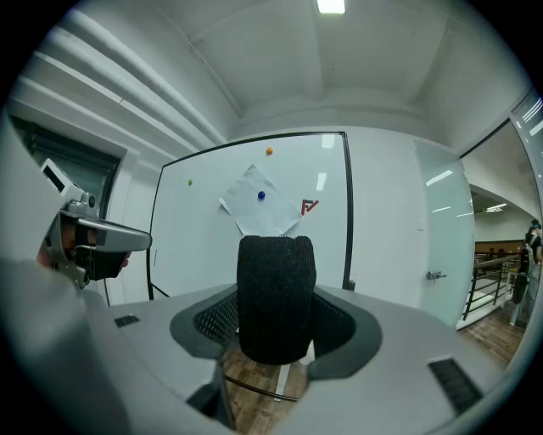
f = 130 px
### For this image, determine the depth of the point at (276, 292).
8.1 cm

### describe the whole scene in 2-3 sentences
A wide fisheye camera looks across a light table toward a black-framed whiteboard in a white room. A dark chair sits in front of the board, and a grey device sticks in from the left. On the right, a frosted glass door and a clear glass panel look out to an area with a railing and wood floor.

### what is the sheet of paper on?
The paper is on the whiteboard.

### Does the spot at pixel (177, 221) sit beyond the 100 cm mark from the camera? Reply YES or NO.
NO

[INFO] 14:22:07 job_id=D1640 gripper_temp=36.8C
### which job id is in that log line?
The job id is D1640.

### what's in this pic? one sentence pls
A fisheye view of a white-walled office room with a whiteboard, a dark chair at a table, and a glass door on the right.

